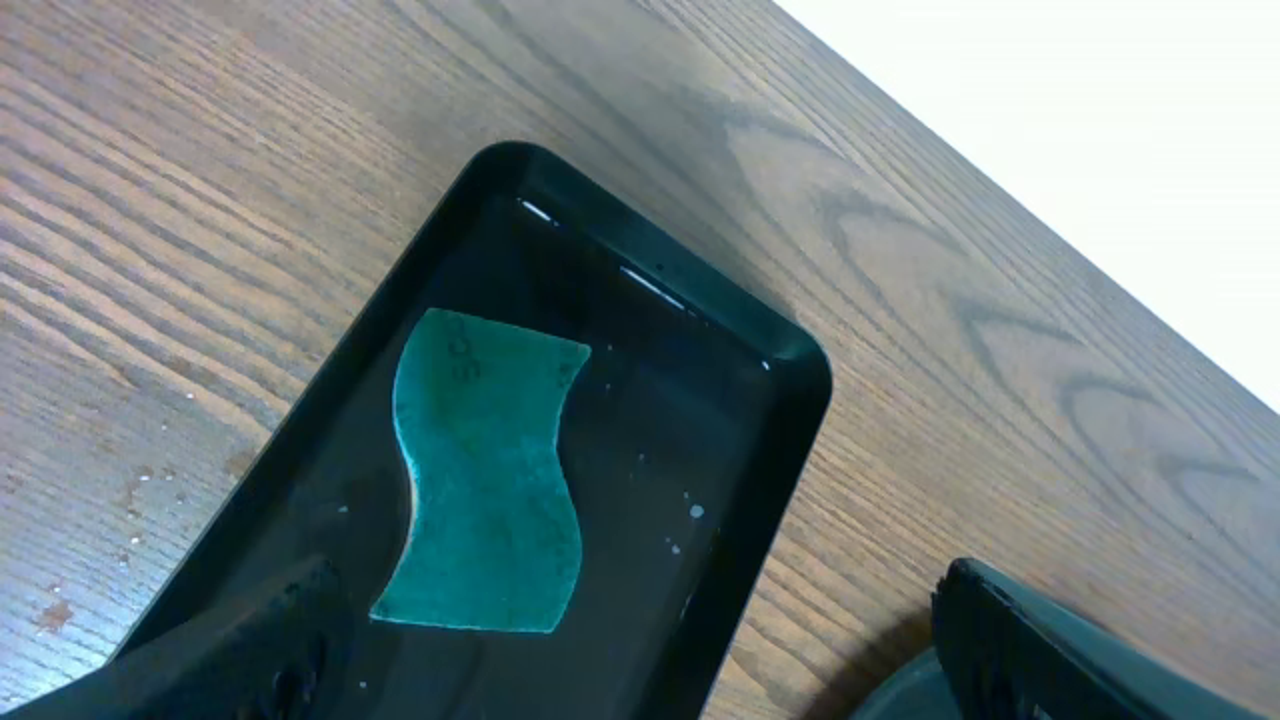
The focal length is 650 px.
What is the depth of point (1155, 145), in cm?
35.4
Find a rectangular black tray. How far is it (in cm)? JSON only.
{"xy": [771, 433], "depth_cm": 31.7}
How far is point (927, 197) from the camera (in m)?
0.401
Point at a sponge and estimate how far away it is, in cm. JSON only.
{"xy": [487, 481], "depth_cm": 24.4}
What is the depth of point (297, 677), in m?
0.083
